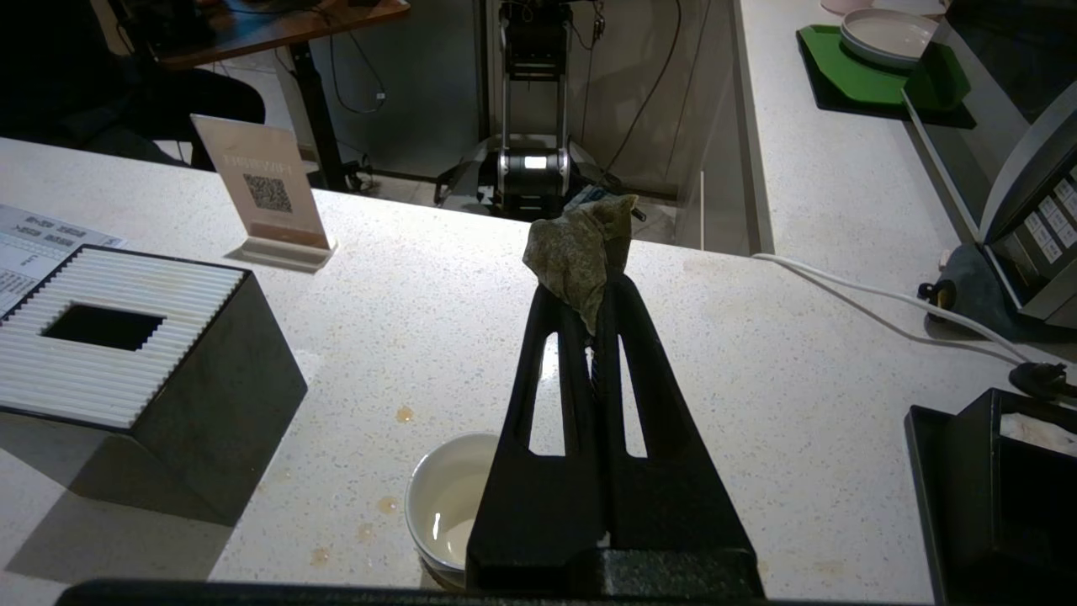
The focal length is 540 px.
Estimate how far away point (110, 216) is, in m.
0.643
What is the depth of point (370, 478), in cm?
44.2
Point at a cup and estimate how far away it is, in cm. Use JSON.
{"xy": [447, 485], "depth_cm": 36.4}
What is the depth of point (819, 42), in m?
0.910
